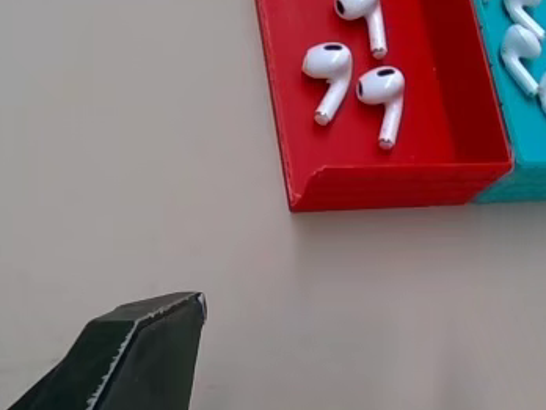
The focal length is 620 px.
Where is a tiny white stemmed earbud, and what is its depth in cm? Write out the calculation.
Pixel: (327, 62)
Endpoints: (327, 43), (327, 124)
Size in pixels = 124 - 43 = 81 px
Real size ≈ 3.0 cm
Distance from the camera = focal length * real size / size in pixels = 620 * 3.0 / 81 = 23.0 cm
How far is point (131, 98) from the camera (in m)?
0.205
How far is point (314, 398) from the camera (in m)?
0.195
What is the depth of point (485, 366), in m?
0.220
